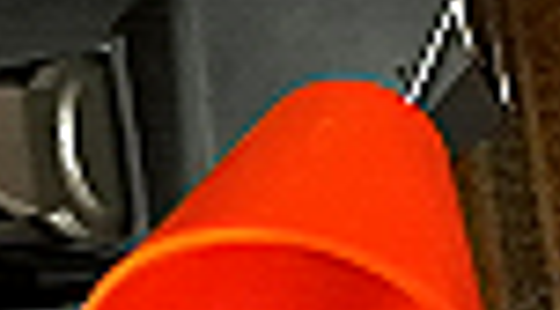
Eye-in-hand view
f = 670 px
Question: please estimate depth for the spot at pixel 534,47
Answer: 66.4 cm.

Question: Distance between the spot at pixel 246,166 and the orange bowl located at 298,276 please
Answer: 3.3 cm.

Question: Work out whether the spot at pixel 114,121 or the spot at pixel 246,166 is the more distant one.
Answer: The spot at pixel 114,121.

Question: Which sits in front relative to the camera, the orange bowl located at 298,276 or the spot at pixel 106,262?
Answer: The orange bowl located at 298,276.

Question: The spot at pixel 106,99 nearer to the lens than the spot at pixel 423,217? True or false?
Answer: False.

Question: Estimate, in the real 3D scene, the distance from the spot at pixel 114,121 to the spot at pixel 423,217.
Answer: 32.8 cm.

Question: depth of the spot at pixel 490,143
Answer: 69.1 cm.

